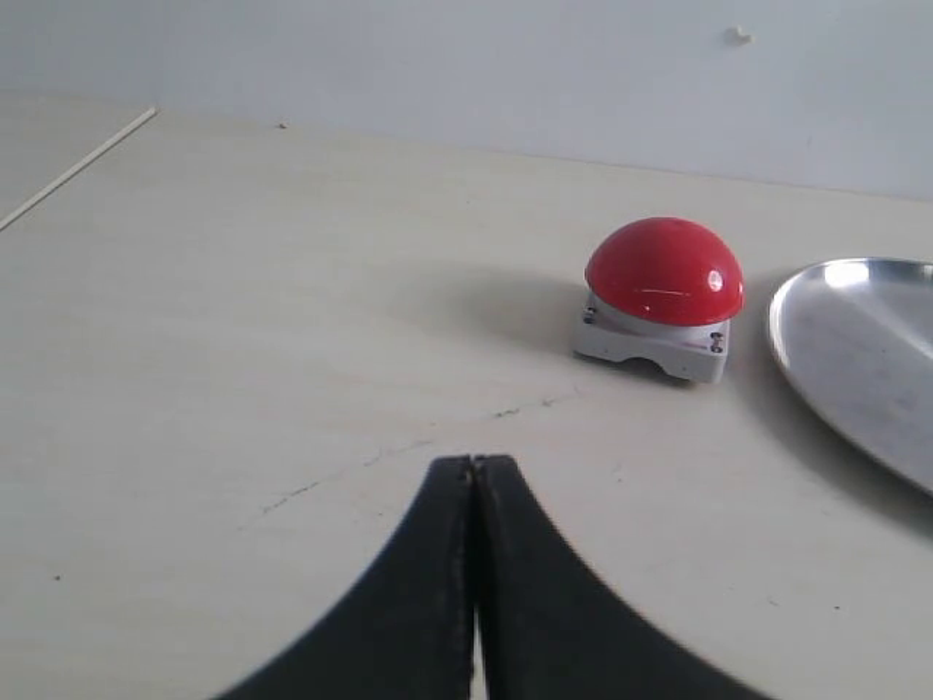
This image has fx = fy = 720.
What's the camera depth reading for the red button, in inches? -> About 13.6 in
To get my fingers lined up with the red button, which way and how far do I move sideways, in inches? -> Right by 3.7 in
Please estimate the fingertips' distance from the silver plate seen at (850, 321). In inches, please. -> About 16.8 in
